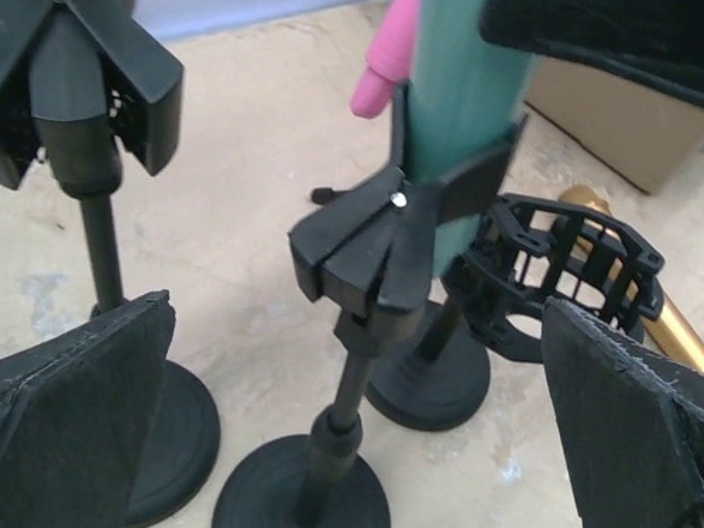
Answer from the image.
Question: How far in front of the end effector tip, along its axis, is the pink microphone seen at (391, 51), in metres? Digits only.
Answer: 0.223

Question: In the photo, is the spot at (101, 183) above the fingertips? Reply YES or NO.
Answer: YES

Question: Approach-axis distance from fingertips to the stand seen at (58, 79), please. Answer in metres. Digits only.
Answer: 0.038

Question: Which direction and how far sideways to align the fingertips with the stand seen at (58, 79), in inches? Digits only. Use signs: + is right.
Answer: -2.8

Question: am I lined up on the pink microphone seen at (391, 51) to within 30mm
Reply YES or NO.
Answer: NO

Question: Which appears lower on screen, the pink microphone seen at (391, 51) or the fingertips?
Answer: the fingertips

